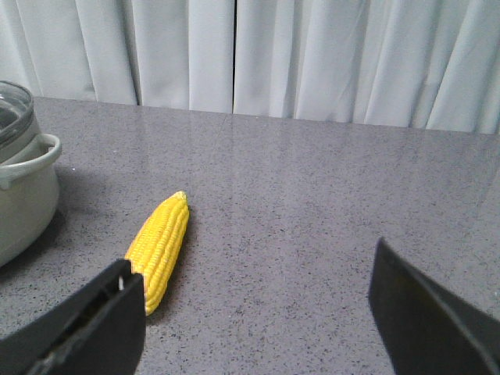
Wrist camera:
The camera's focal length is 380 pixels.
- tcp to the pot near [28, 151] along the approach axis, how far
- 10.4 inches
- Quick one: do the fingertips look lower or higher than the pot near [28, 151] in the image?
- lower
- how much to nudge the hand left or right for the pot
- left: 8.6 inches
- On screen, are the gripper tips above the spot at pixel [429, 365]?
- yes
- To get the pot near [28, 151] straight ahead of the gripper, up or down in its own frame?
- down
